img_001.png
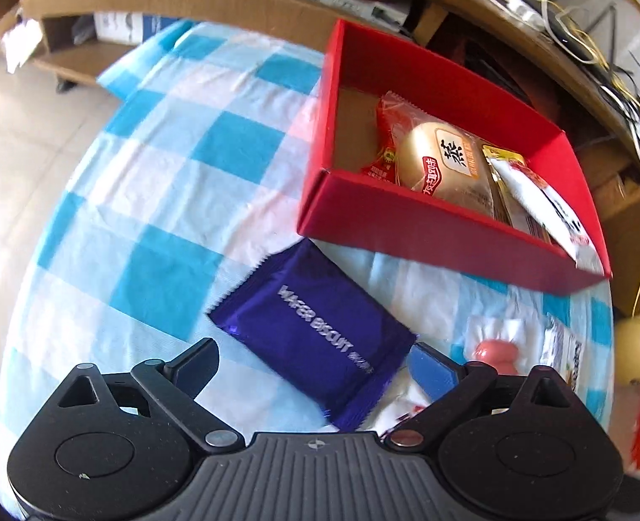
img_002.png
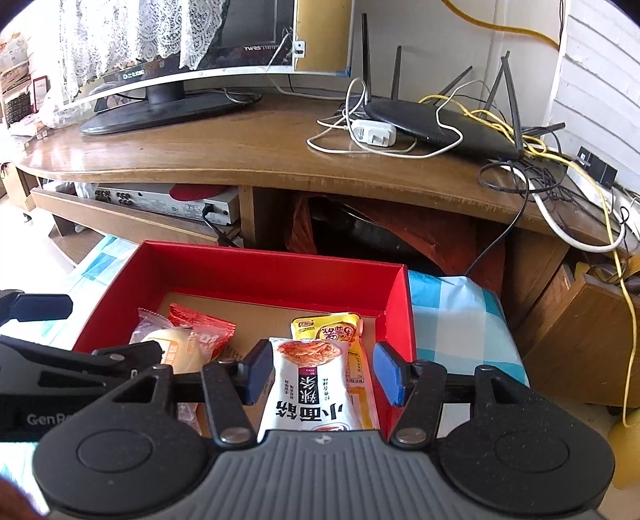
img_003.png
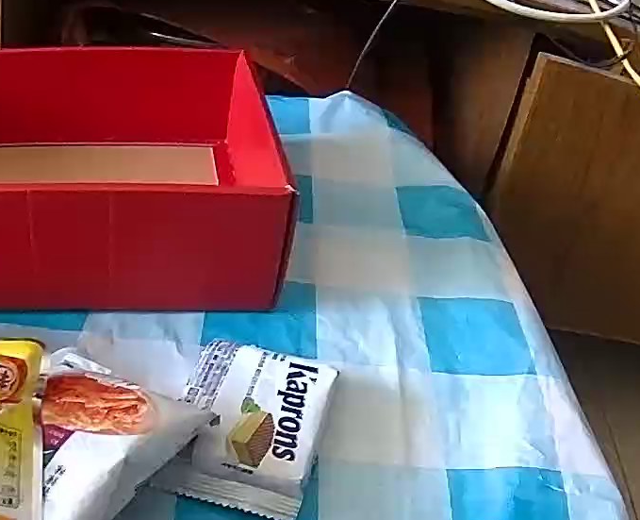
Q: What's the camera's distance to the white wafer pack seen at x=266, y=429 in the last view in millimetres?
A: 260
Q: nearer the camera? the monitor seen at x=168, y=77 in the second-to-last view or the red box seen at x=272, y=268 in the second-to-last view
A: red box
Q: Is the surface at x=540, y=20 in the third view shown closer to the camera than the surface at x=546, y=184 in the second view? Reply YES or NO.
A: NO
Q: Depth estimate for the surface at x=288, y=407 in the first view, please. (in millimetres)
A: 160
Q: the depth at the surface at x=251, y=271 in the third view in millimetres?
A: 322
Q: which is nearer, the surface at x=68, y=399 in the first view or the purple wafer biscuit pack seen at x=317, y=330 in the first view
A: surface at x=68, y=399 in the first view
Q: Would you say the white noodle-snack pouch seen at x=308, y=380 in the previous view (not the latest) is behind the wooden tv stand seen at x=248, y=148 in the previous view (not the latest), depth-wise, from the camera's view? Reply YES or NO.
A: NO
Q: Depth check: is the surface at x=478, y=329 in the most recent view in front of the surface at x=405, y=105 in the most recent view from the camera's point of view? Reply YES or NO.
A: YES
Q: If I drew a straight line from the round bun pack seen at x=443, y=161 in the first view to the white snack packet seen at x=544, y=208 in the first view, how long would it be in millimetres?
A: 106
